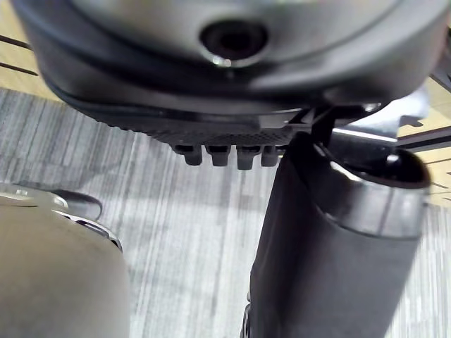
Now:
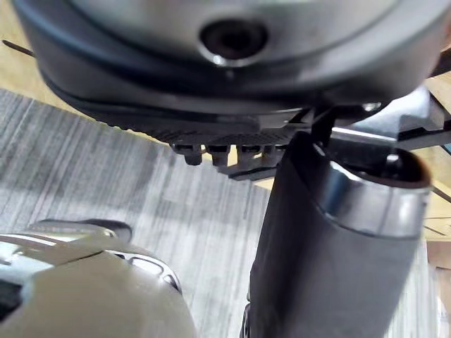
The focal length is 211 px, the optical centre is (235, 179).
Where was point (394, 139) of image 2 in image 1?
on the gripper
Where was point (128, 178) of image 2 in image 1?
[220, 183]
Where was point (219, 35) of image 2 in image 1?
on the gripper
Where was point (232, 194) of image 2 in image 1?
hidden
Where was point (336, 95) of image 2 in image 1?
on the gripper
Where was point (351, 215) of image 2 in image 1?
moved
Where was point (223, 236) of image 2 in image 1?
hidden
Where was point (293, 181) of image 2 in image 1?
on the gripper
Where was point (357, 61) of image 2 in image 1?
on the gripper
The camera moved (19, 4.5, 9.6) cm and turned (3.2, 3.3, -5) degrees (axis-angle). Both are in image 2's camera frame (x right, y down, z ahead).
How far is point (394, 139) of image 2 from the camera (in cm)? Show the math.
Match in image 1: it moves with the camera, so can't triangulate
Estimated depth ~ 6.2 cm
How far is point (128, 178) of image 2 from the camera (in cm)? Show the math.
Match in image 1: (220, 183)
Lens distortion: small
With the camera's turn undone = (220, 183) rotated by (-3.2, -3.3, 5) degrees = (207, 193)
Parallax in x = 207 - 128 = 79 px
Pixels from centre = 207 - 235 = -28 px
Depth = (focal length * move right - pixels from centre * move ahead) / parallax = (211 * 19 - (-28) * 9.6) / 79 = (4009 - (-268.8)) / 79 = 4277.8 / 79 = 54.1 cm
